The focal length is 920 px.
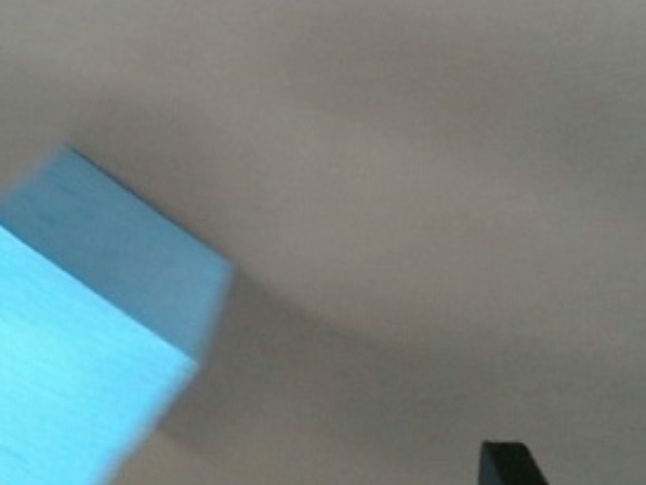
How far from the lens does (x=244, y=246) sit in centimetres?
26.4

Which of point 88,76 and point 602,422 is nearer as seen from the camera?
point 88,76

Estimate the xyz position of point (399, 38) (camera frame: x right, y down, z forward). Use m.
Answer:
(0.020, -0.055, 0.241)

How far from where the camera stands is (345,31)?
9.51 inches

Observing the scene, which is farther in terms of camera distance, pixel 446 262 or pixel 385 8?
pixel 446 262

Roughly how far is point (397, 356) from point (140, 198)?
3.47 inches

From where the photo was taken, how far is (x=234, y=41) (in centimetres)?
24.3

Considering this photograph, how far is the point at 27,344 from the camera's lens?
21.0cm

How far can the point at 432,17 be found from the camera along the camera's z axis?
0.785ft

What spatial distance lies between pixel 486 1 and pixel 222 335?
12.2cm

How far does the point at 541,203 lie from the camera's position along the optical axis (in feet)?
0.842

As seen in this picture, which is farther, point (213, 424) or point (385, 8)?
point (213, 424)

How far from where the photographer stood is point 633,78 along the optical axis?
243mm

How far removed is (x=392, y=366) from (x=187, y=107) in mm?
97

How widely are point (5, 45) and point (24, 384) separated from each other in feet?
0.313

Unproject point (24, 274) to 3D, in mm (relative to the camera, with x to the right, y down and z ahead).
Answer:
(-67, 7, 204)

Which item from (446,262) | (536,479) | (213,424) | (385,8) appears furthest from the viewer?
(213,424)

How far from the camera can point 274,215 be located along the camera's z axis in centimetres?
26.1

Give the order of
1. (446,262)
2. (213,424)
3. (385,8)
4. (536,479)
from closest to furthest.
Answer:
(536,479) → (385,8) → (446,262) → (213,424)

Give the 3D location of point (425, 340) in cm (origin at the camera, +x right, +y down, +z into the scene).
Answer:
(2.9, 2.8, 27.3)

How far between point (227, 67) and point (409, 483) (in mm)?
139

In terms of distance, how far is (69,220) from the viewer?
0.734 feet
